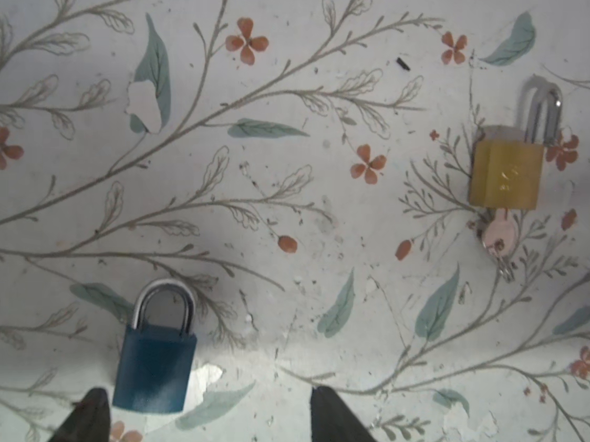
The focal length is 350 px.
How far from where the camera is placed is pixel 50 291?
0.338ft

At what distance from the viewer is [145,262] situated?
0.115m

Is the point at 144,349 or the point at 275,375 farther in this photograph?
the point at 275,375

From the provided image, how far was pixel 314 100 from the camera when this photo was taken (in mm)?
132

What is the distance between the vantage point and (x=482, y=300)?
175 millimetres

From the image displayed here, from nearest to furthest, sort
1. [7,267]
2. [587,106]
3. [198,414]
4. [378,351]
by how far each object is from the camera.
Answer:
[7,267] < [198,414] < [378,351] < [587,106]

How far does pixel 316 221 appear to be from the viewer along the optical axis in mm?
139

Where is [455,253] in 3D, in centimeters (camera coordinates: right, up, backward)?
(6.4, -1.2, -16.6)

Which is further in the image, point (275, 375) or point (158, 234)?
point (275, 375)

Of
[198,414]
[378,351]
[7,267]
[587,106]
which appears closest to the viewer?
[7,267]

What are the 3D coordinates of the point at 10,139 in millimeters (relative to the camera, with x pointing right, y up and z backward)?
(-88, 24, -93)

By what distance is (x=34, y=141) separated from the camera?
9.6cm

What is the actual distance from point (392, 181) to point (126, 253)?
0.104 meters

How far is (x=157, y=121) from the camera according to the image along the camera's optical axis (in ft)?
0.362

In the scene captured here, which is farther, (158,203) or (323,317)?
(323,317)

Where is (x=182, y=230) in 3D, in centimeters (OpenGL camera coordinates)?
(-4.0, -0.3, -11.8)

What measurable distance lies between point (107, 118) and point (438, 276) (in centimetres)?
14.3

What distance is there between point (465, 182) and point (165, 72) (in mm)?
127

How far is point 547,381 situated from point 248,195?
0.167 metres

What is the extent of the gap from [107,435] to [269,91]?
0.361 ft

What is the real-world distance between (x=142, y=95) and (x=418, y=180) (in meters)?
0.111

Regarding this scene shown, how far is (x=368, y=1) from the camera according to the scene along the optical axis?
13.6 cm

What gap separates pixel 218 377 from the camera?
5.17 inches
